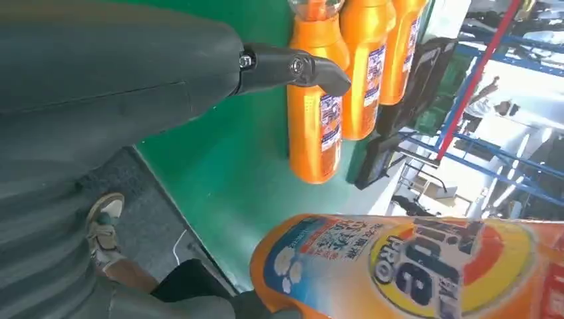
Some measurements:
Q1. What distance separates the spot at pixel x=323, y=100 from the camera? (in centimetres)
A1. 35.9 centimetres

